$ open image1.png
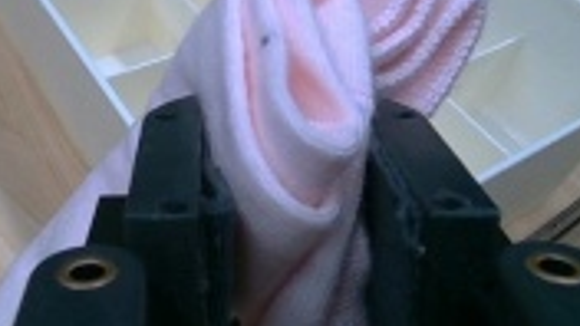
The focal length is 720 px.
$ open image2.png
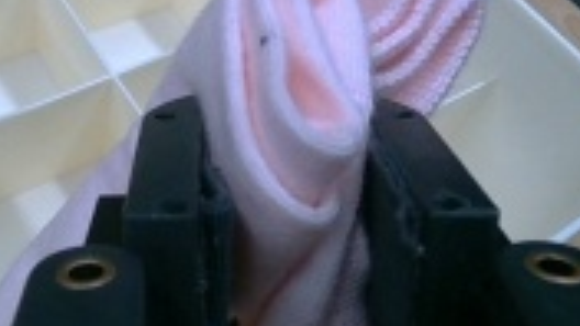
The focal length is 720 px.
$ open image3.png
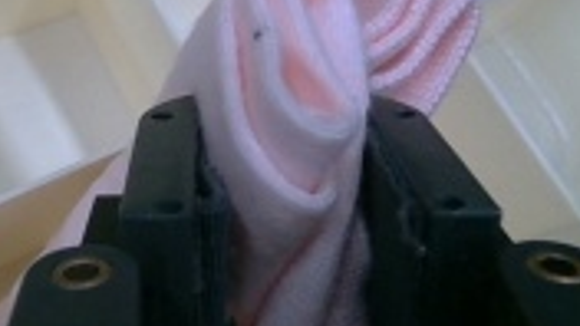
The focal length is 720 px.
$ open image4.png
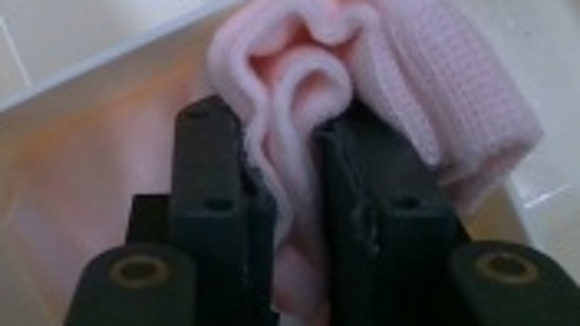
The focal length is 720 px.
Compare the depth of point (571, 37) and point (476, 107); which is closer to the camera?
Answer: point (476, 107)
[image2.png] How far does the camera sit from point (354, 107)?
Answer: 0.091 m
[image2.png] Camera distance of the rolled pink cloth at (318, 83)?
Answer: 0.091 m
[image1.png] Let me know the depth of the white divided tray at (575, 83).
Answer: 0.314 m
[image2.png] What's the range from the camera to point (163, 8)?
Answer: 0.299 m
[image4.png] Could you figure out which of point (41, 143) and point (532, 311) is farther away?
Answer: point (41, 143)
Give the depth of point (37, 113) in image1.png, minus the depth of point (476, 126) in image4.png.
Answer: 0.225 m
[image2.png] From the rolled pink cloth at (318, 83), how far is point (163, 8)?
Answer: 0.224 m
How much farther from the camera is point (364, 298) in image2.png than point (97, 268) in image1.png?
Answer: 0.026 m
